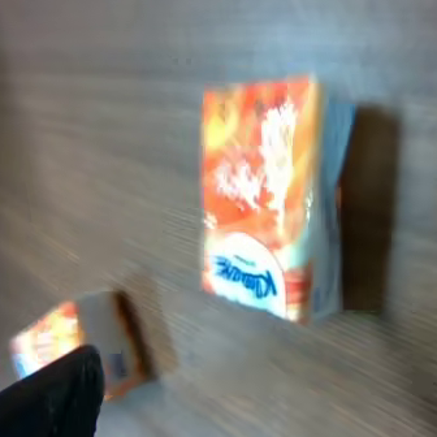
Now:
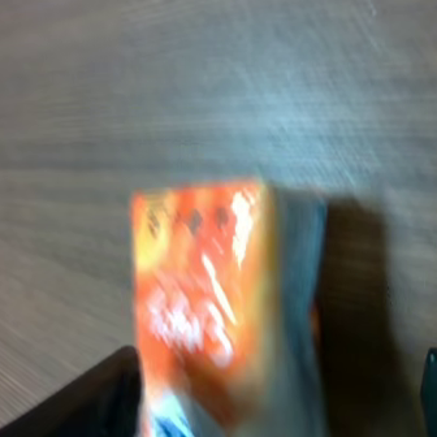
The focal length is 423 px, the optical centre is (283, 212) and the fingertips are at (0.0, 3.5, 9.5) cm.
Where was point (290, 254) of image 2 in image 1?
[329, 135]
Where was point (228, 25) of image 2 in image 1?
out of view
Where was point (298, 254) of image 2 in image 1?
[333, 138]
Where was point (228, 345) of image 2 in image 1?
[275, 196]
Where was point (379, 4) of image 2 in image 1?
out of view
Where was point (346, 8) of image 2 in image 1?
out of view
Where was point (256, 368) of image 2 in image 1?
[296, 212]
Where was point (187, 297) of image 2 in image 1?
[249, 163]
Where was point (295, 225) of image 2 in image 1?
[333, 115]
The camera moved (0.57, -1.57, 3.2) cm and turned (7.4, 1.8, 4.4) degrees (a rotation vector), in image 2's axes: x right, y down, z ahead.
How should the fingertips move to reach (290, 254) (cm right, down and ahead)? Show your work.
Match in image 1: (329, 135)
Lens distortion: small
Without the rotation = (329, 135) rotated by (-7.4, -1.8, -4.4) degrees = (311, 188)
Parallax in y = 188 − 254 = -66 px
Pixels from centre = 188 − 212 = -24 px
Depth = (focal length × move down − pixels from centre × move ahead) ÷ parallax = (423 × (-1.57) − (-24) × 3.2) ÷ (-66) = (-664.11 − (-76.8)) ÷ (-66) = -587.31 ÷ (-66) = 8.9 cm
Right of the camera = (x − centre x) × depth ÷ focal length = (290 − 283) × 8.9 ÷ 423 = 0.1 cm
Down from the camera = (y − centre y) × depth ÷ focal length = (254 − 212) × 8.9 ÷ 423 = 0.9 cm
Offset = (right, down, depth) − fingertips = (0.1, 0.9, 8.9) − (0.0, 3.5, 9.5) = (0.1, -2.6, -0.6) cm
Would closing now pinch that exact spot? no
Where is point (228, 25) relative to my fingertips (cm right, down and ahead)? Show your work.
Match in image 1: out of view, so can't triangulate
Estimated depth ≈ 13.3 cm
Right of the camera = (x − centre x) × depth ÷ focal length = (228 − 283) × 13.3 ÷ 423 = -1.7 cm
Down from the camera = (y − centre y) × depth ÷ focal length = (25 − 212) × 13.3 ÷ 423 = -5.9 cm
Offset = (right, down, depth) − fingertips = (-1.7, -5.9, 13.3) − (0.0, 3.5, 9.5) = (-1.7, -9.4, 3.8) cm
Would closing now pinch that exact spot? no
